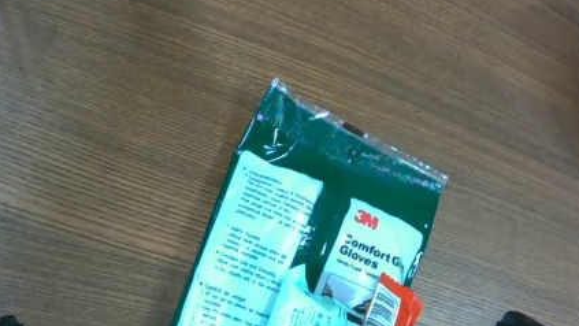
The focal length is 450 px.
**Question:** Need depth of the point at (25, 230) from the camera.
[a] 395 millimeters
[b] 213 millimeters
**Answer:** b

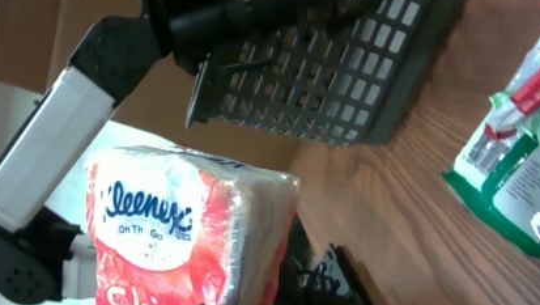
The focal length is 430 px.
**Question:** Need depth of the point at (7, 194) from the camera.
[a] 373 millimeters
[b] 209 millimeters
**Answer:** a

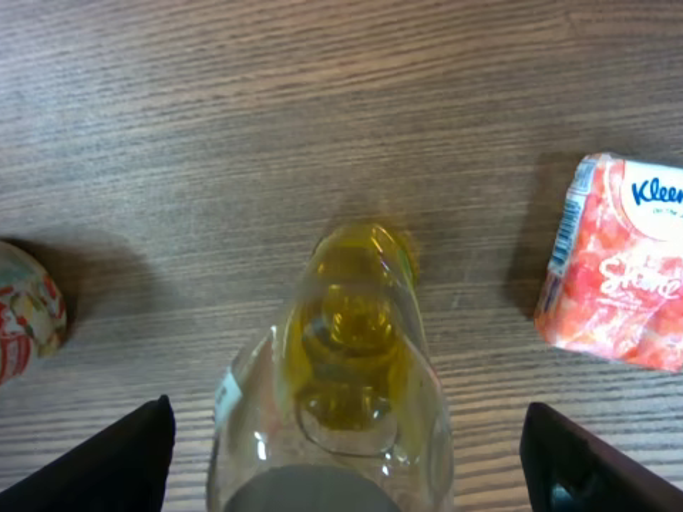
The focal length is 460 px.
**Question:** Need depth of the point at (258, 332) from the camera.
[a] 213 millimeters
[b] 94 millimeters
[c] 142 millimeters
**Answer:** a

